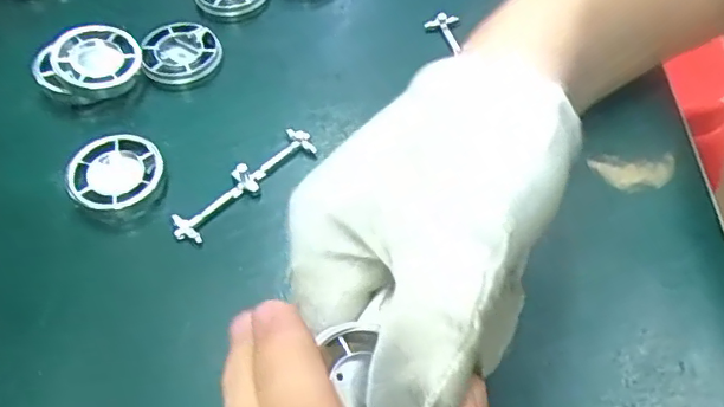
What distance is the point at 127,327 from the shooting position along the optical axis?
0.840 ft

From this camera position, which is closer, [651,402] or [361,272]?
[361,272]

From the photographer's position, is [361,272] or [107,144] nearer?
[361,272]

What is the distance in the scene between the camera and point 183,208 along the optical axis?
0.933 feet

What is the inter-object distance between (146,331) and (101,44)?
147 millimetres

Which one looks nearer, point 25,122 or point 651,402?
point 651,402

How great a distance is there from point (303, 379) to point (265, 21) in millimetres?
255

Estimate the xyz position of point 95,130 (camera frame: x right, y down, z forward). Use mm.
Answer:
(-123, -33, 309)

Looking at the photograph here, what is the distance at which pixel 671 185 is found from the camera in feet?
0.93

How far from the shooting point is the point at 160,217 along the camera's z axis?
0.920ft

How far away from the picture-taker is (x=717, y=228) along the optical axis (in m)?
0.27

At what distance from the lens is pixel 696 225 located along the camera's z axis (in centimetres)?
26.9

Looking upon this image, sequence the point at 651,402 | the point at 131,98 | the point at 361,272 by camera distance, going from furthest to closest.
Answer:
the point at 131,98, the point at 651,402, the point at 361,272

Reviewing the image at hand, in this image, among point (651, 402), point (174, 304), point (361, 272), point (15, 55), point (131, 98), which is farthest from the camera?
point (15, 55)

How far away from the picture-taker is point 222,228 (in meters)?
0.28

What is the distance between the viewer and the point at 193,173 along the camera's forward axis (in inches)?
11.59

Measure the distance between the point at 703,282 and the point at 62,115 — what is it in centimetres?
28.8

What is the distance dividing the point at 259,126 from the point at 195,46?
0.06 metres

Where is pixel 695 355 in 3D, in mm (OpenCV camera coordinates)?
(119, 55, 241)

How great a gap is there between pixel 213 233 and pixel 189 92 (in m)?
0.09

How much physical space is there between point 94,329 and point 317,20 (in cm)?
19.6

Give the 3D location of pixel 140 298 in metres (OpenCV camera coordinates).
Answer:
(-0.087, 0.037, 0.263)

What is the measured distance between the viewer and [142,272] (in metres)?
0.27
